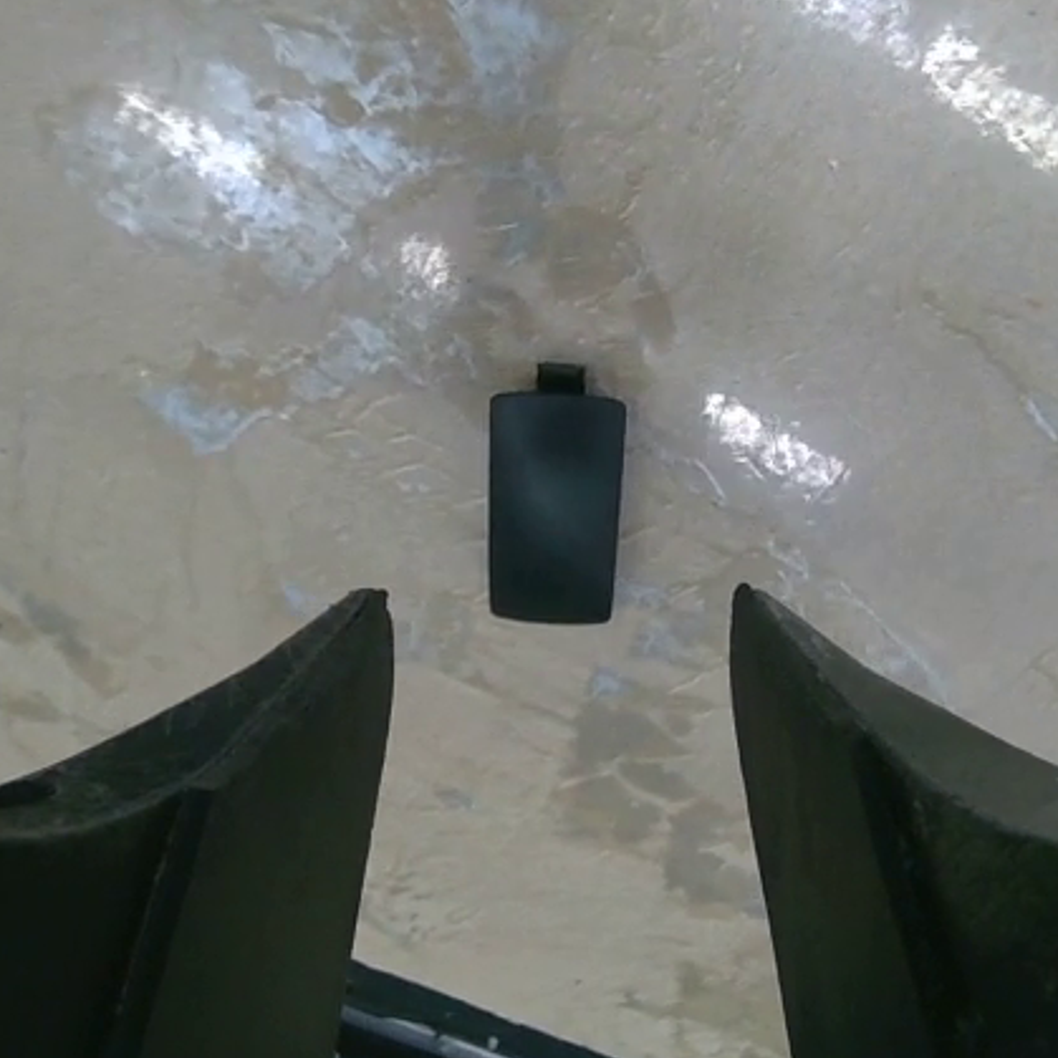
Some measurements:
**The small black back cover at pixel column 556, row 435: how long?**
Probably 5.7 cm.

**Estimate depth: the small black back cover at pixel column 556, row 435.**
Somewhere near 19.7 cm.

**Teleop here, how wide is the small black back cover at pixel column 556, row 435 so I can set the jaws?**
roughly 2.6 cm

